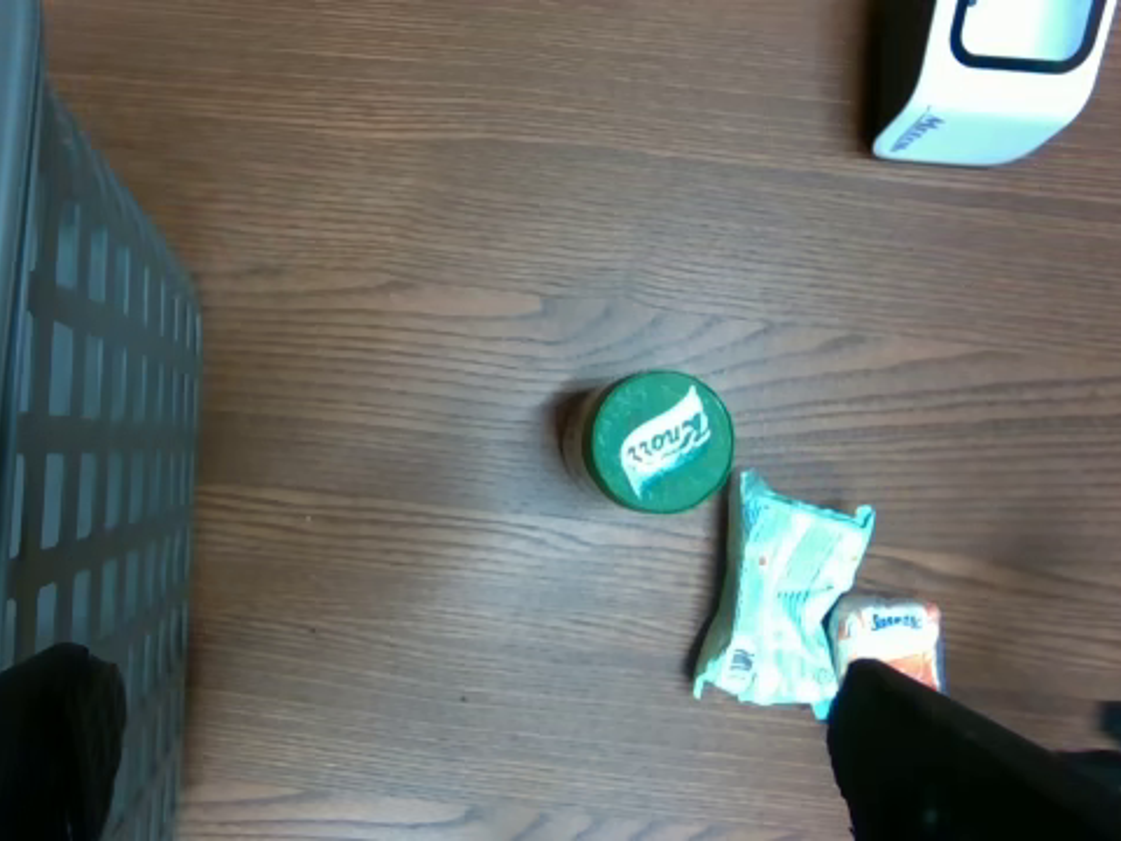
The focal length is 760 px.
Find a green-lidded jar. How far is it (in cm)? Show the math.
Pixel: (648, 435)
Edge pixels: (649, 372), (649, 510)
Apparent size = 510 - 372 = 138 px
Physical size: about 6.1 cm
Distance = focal length * physical size / apparent size = 760 * 6.1 / 138 = 33.6 cm
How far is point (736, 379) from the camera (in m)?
0.429
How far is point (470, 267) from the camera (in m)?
0.427
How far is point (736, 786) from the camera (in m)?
0.420
